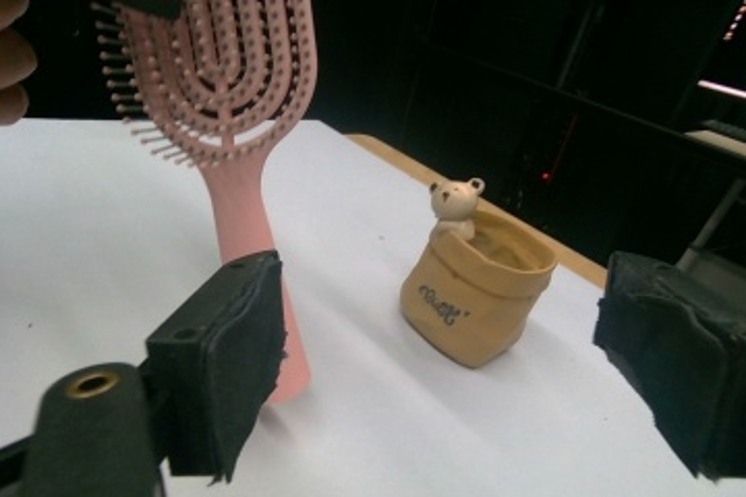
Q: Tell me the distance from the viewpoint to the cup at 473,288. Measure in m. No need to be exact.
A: 0.26
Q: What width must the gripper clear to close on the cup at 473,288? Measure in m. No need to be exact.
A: 0.07
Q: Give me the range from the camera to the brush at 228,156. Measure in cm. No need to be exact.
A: 18
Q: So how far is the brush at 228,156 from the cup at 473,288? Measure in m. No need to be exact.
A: 0.15
